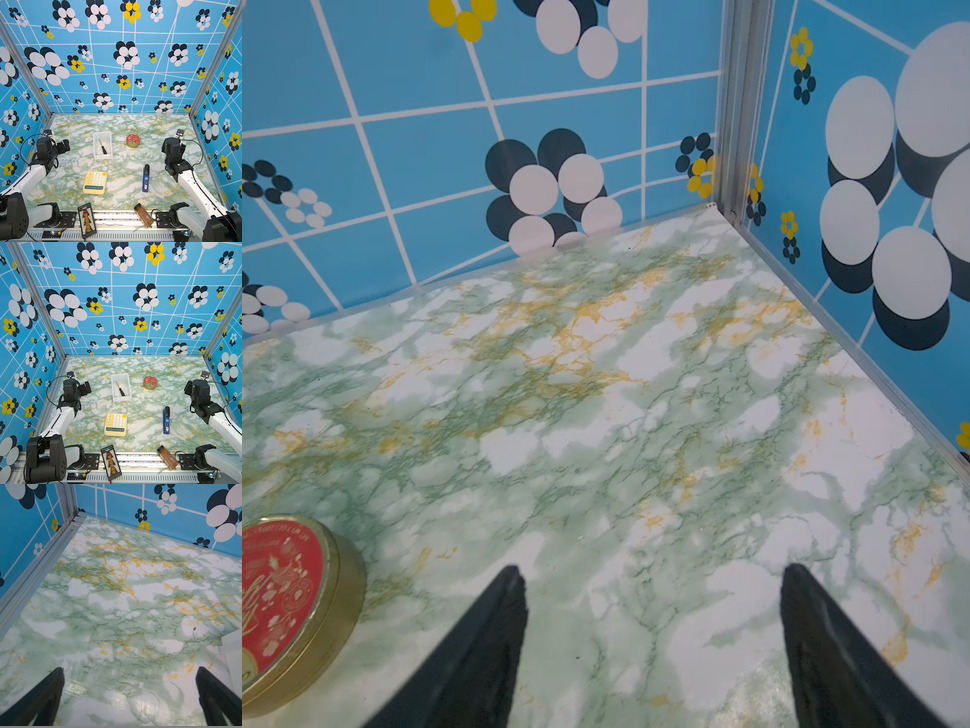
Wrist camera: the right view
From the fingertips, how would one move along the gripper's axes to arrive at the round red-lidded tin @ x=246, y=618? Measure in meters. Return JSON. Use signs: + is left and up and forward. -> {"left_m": 0.22, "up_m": -0.14, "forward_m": 0.08}
